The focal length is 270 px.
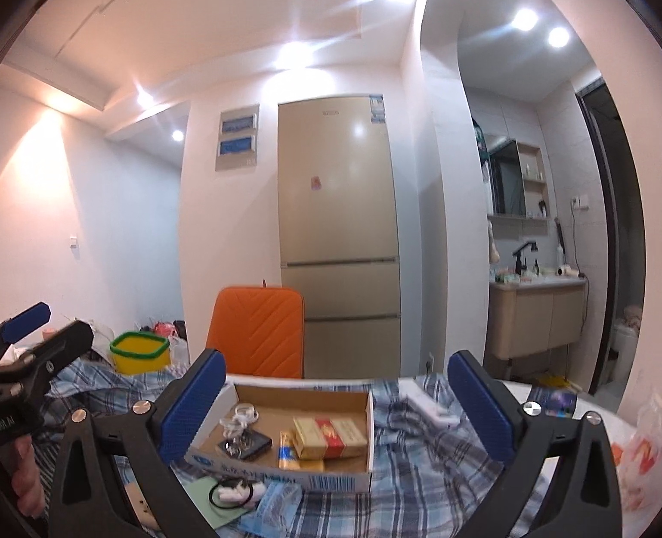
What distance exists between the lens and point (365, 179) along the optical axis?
44.04 inches

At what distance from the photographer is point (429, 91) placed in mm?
1144

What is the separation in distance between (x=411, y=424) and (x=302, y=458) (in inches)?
6.55

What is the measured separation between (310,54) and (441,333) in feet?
6.786

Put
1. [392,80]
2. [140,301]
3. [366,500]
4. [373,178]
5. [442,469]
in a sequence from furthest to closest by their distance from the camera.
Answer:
[140,301] → [392,80] → [373,178] → [442,469] → [366,500]

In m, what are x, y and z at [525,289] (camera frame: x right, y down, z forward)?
(1.025, 0.104, 1.120)

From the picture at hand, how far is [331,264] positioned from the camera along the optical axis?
3.754 ft

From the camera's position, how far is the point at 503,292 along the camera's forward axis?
3.861 ft

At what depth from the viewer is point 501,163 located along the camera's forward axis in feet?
4.899

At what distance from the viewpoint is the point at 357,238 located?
3.710 feet

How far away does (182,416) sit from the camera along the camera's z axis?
67mm

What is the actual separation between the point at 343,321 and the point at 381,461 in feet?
2.915

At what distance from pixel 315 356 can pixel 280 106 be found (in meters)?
1.226

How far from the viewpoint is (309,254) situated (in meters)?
1.149

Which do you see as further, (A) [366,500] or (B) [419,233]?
(B) [419,233]

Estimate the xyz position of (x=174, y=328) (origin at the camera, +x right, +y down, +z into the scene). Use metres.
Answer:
(-1.790, 0.668, 2.589)

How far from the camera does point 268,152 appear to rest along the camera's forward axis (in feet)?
5.457

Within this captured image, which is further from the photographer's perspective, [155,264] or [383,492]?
[155,264]

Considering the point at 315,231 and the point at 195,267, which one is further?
the point at 195,267

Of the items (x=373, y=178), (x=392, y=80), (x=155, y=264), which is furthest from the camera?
(x=155, y=264)

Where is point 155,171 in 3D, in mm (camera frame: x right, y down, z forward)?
(-2300, -1282, 2732)

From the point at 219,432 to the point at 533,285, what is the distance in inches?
58.70

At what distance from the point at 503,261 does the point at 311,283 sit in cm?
135.9
